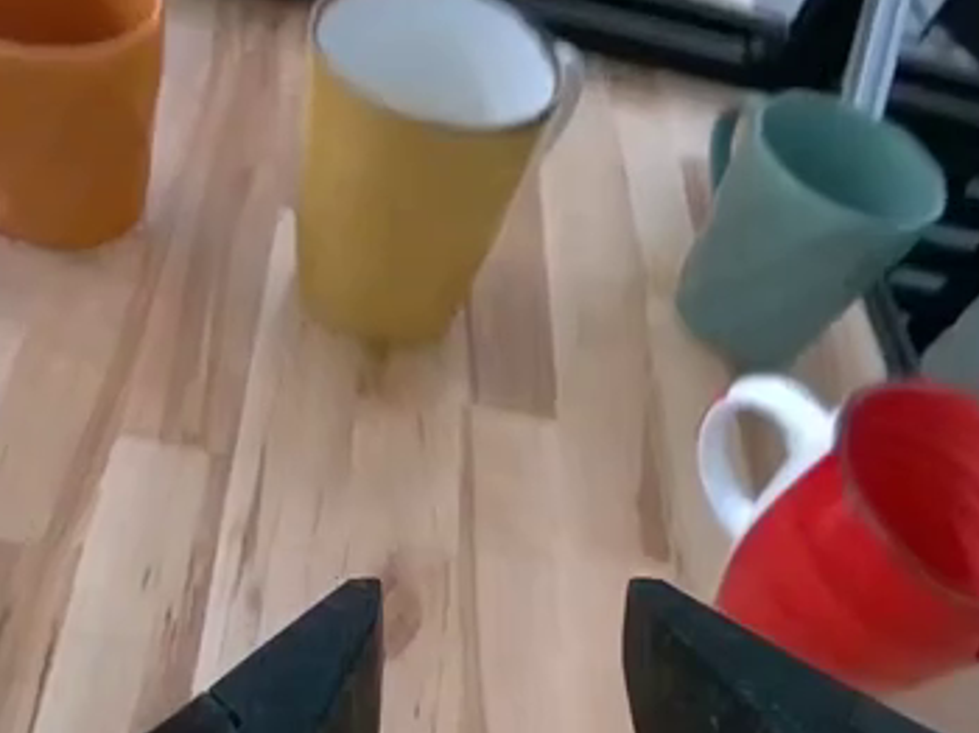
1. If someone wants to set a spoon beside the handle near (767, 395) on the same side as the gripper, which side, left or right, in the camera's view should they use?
left
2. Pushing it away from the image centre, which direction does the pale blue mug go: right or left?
right
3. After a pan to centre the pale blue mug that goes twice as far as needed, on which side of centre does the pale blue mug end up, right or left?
left
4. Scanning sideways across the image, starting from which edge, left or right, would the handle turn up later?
left
